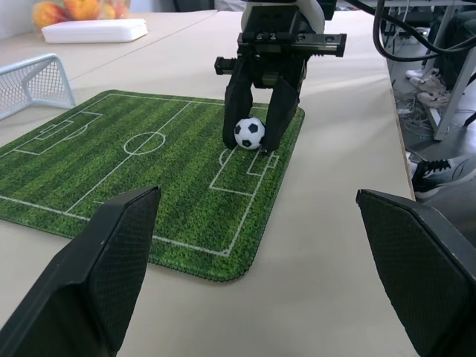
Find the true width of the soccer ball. It measures about 2.1 cm.
